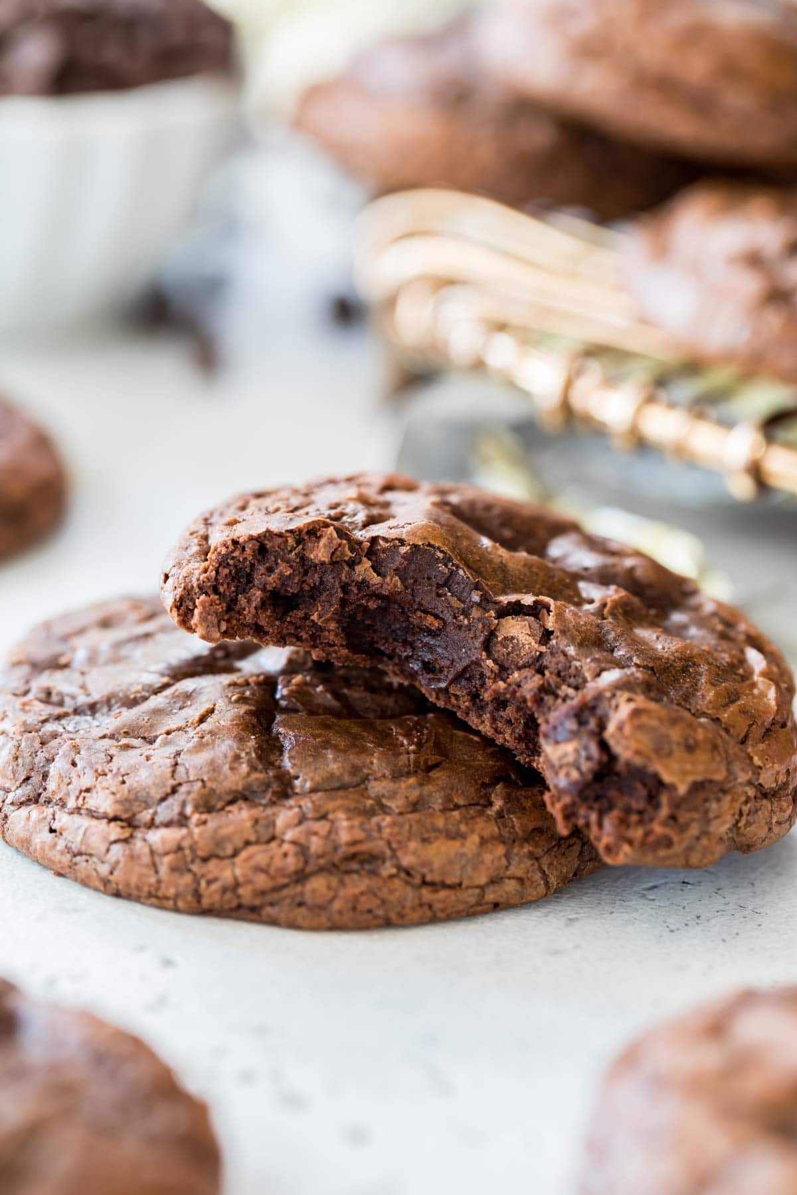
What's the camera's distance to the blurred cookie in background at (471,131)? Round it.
approximately 38 cm

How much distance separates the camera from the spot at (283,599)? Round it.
approximately 28 cm

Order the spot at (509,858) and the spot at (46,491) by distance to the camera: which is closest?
the spot at (509,858)

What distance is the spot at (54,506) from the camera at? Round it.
approximately 37 cm

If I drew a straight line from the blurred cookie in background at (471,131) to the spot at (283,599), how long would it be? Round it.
approximately 15 cm

